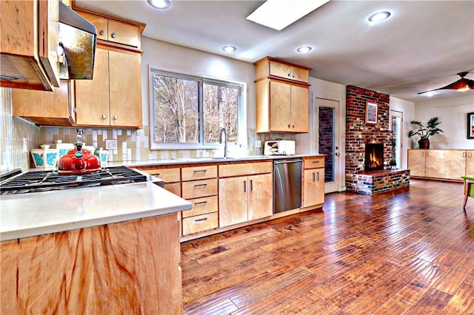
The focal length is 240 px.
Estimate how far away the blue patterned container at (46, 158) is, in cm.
193.3
